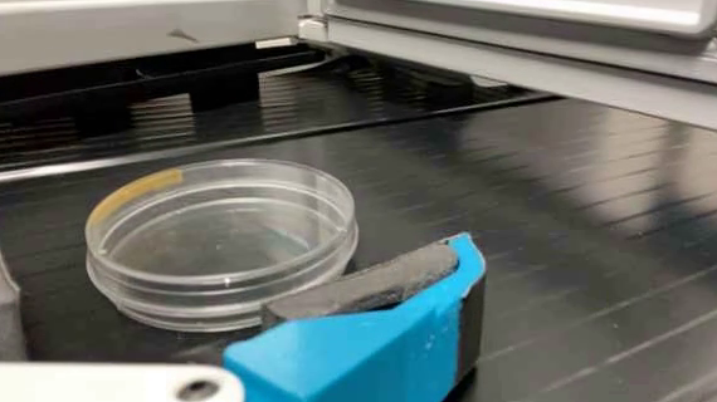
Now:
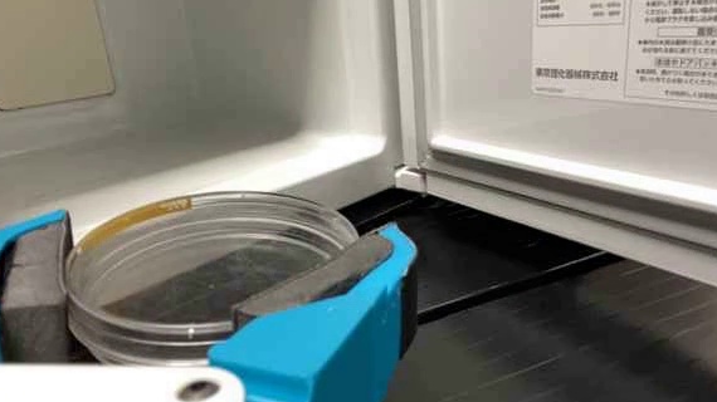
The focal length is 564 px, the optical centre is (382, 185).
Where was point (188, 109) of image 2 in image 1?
out of view
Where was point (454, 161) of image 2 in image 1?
[356, 2]
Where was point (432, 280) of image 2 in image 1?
[326, 112]
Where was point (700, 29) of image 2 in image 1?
out of view
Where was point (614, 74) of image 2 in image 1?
out of view
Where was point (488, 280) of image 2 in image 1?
[379, 115]
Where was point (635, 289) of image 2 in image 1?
[507, 123]
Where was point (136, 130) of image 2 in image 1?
out of view
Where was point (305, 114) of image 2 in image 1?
out of view
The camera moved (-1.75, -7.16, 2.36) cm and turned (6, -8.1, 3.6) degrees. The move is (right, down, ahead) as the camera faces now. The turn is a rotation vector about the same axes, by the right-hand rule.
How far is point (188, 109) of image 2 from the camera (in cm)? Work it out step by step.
Same point in image 1: out of view, so can't triangulate
Depth by eye ≈ 59.7 cm
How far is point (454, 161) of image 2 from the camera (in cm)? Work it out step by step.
Same point in image 1: (356, 2)
Lens distortion: small
With the camera's turn undone = (356, 2) rotated by (-6, 8.1, -3.6) degrees = (426, 65)
Disparity in y = 65 - 161 = -96 px
Pixels from centre = 65 - 185 = -120 px
Depth = (focal length × move down - pixels from centre × move ahead) / disparity = (564 × (-7.16) - (-120) × 2.36) / (-96) = (-4038.24 - (-283.2)) / (-96) = -3755.04 / (-96) = 39.1 cm
